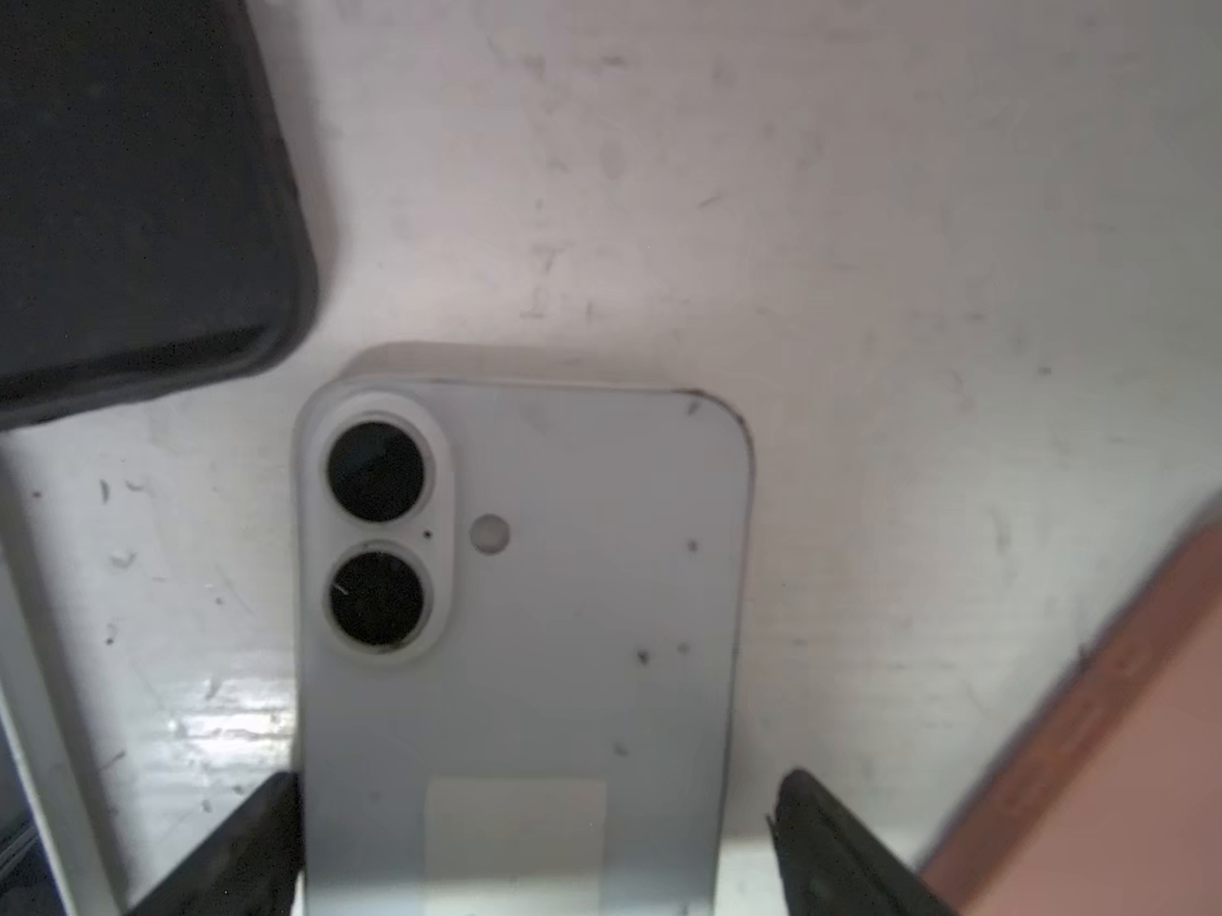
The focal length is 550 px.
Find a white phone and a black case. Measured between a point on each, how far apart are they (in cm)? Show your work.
White phone: at (526, 596), depth ≈ 8.3 cm
Black case: at (14, 213), depth ≈ 7.6 cm
Offset in the image plane ≈ 8.7 cm
Depth offset = 8.3 - 7.6 = 0.7 cm
Total distance = √(offset in the image plane² + depth offset²) = √(8.7² + 0.7²) = 8.7 cm
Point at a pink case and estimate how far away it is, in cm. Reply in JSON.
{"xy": [1163, 767], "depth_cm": 10.6}
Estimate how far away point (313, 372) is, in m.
0.086
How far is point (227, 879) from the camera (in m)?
0.071
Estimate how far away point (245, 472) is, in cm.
8.7
